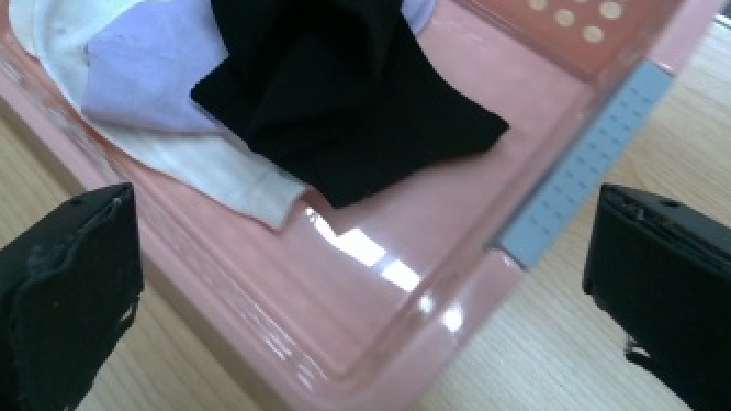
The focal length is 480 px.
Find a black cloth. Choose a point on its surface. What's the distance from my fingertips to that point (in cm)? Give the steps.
Where the fingertips would meet: at (357, 201), depth ≈ 11.2 cm
Black cloth: at (339, 102), depth ≈ 19.8 cm
Forward = object depth - fingertip depth = 19.8 - 11.2 = 8.6 cm
Right of the fingertips ≈ -0.1 cm
Down from the fingertips ≈ -3.6 cm
Straight-line distance = √(forward² + right² + down²) = √(8.6² + (-0.1)² + (-3.6)²) = 9.3 cm
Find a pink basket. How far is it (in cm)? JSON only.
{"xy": [347, 300], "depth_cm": 20.5}
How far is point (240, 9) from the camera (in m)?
0.217
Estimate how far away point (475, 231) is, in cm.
21.0
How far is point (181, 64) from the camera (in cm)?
23.7
